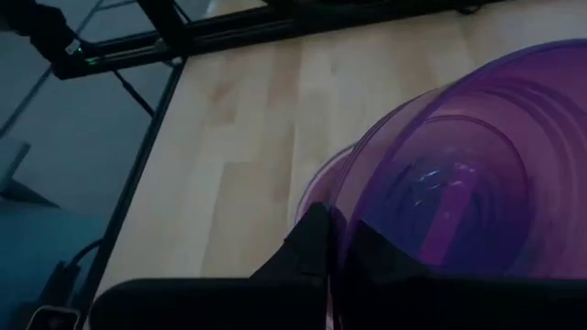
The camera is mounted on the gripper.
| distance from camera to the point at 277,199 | 32.3 cm. |
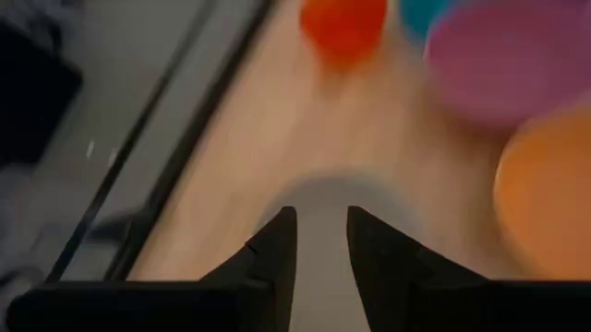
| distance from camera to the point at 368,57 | 40.5 cm. |
